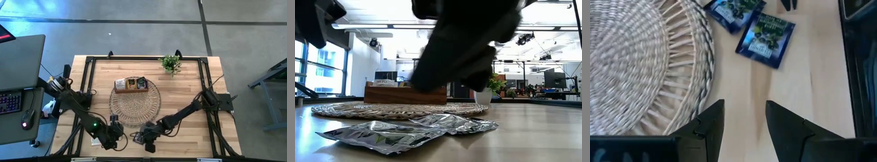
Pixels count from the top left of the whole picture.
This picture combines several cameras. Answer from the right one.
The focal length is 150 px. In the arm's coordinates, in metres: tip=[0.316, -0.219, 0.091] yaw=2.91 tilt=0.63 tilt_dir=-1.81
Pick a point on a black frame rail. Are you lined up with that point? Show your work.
Black frame rail: pixel (859, 67)
Where the gripper would land, going straight down: (742, 114)
Gap right in the picture ≈ 0.154 m
Gap up in the picture ≈ 0.059 m
Picture right, in the arm's axes = (cos(yaw), sin(yaw)) = (cos(2.91), sin(2.91)) = (-0.973, 0.230)
Picture up, in the arm's axes = (-sin(yaw), cos(yaw)) = (-0.230, -0.973)
Move = gap right · picture right + gap up · picture up = 0.154 · (-0.973, 0.230) + 0.059 · (-0.230, -0.973) = (-0.163, -0.022) m
Target = tip + move = (0.316, -0.219) + (-0.163, -0.022) = (0.153, -0.241) m
Distance to move = √((-0.163)² + (-0.022)²) = 0.164 m
Lined up (within 0.02 m)? 0.164 ≥ 0.02, so no
